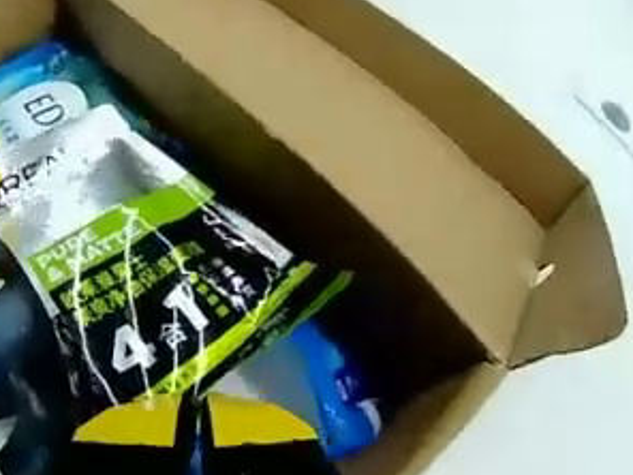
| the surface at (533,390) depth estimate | 21.2 cm |
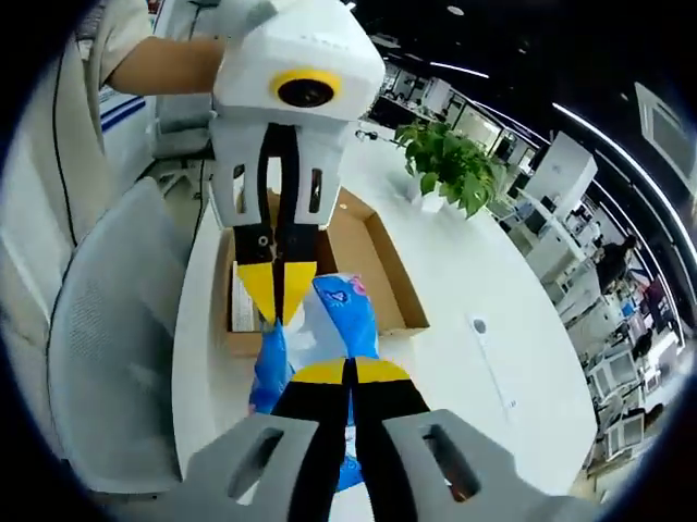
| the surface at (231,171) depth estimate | 9.9 cm |
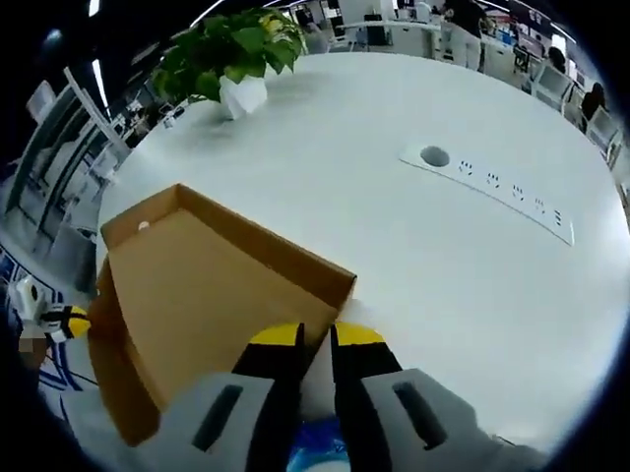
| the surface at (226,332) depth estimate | 14.7 cm |
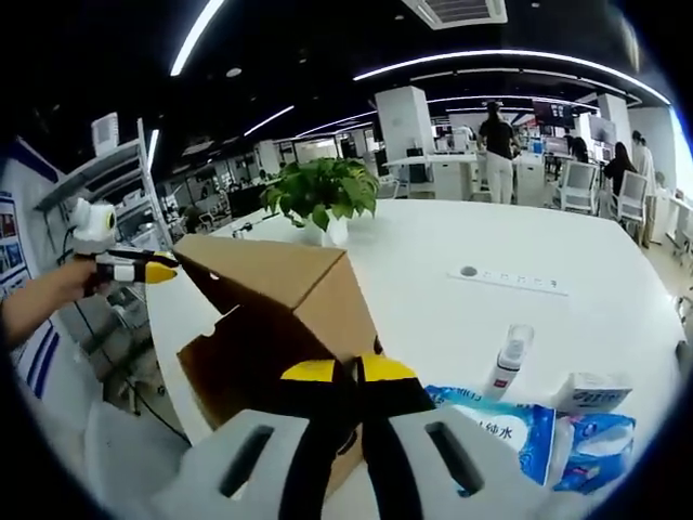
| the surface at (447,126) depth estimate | 527.7 cm |
